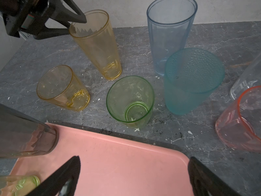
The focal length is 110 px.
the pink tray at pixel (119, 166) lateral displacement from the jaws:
Left: 2.6 centimetres
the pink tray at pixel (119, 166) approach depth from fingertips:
7.9 centimetres
